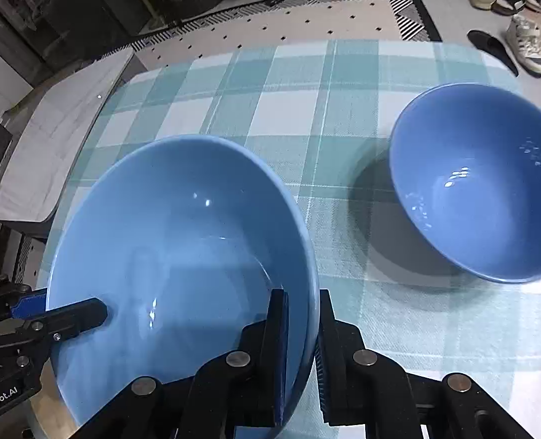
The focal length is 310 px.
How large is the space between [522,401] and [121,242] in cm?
34.5

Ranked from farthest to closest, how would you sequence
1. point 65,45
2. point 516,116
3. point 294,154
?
point 65,45 → point 294,154 → point 516,116

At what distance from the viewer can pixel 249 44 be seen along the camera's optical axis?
116.3 cm

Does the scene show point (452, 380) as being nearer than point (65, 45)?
Yes

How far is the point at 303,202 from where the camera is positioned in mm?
301

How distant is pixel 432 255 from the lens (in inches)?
9.53

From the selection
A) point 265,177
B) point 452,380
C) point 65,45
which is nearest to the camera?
point 452,380

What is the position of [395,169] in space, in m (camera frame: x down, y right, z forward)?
(-0.034, 0.084, 0.194)

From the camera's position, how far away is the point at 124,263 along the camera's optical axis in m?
0.19

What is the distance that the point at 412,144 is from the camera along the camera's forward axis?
0.22 m

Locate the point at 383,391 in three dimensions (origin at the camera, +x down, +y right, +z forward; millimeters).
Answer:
(41, 26, 61)

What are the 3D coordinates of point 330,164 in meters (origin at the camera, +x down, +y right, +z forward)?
(-0.057, 0.061, 0.308)

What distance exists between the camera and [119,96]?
0.51 m

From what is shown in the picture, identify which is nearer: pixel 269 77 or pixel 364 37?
pixel 269 77

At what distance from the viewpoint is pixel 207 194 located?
0.18 metres

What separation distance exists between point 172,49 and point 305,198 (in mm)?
1485

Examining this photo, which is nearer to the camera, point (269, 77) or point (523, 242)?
point (523, 242)

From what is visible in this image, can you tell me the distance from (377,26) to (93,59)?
1.90 meters

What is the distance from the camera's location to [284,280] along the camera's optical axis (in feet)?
0.53

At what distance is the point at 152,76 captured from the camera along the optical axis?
1.612 feet

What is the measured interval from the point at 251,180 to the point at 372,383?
0.357 feet

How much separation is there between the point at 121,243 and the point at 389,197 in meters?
0.23

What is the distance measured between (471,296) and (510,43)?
1.21 m
